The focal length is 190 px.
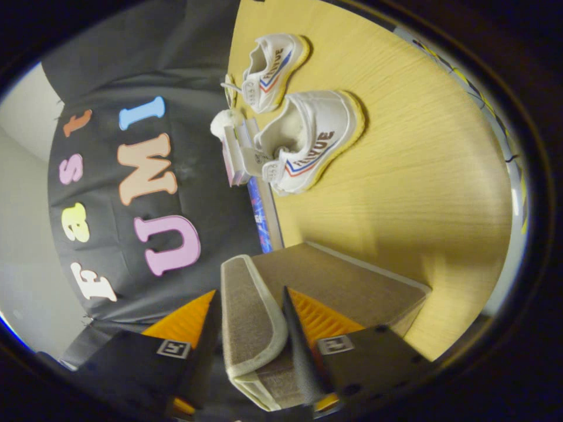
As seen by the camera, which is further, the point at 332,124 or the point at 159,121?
the point at 159,121

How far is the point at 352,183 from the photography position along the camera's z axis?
238 millimetres

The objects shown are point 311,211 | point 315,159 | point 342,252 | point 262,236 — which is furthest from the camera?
point 262,236

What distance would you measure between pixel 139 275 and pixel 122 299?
0.812 ft

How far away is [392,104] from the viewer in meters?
0.133

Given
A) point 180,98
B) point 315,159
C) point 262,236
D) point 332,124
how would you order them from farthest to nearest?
point 180,98
point 262,236
point 315,159
point 332,124

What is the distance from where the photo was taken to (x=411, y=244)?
6.62 inches

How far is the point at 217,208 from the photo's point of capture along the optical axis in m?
0.870

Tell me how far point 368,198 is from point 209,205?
0.779 m

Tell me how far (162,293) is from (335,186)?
0.996 metres

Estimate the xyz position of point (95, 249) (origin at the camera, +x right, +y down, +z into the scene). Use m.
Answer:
(-1.001, 0.238, 0.655)

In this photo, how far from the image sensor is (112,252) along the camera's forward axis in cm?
69.3

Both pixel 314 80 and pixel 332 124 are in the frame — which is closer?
pixel 332 124

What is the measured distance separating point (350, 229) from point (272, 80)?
0.297 m

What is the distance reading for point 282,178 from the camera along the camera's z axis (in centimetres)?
27.3

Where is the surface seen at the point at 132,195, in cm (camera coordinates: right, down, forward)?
(-73.1, -9.9, 74.3)

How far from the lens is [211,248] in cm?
85.5

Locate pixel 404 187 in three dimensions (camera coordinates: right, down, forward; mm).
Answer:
(124, -27, 164)

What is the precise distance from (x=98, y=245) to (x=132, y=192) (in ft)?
1.338

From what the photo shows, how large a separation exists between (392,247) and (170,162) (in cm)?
96.0

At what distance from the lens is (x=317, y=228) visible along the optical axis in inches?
14.26

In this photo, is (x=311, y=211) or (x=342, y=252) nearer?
(x=342, y=252)

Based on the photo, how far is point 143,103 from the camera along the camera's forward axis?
740mm
